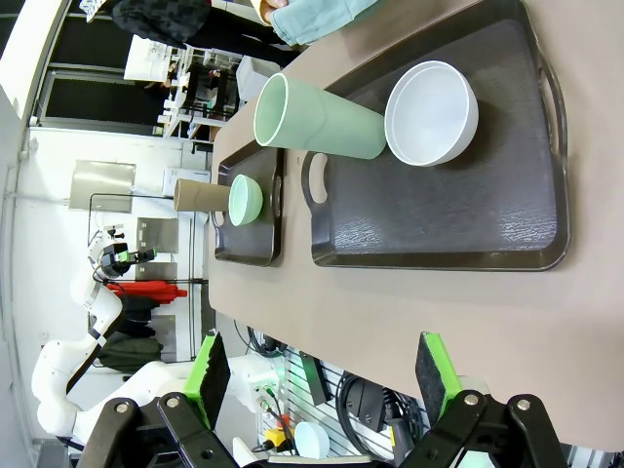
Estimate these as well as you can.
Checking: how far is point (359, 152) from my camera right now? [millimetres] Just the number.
450
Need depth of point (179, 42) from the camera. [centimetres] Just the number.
210.1
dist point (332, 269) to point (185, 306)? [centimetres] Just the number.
387.7
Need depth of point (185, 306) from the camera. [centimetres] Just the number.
403.3
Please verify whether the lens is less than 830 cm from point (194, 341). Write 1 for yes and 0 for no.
1
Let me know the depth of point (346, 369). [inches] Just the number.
20.4
